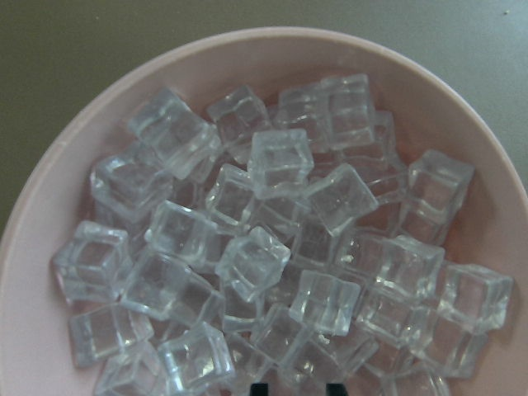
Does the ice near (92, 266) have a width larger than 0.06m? no
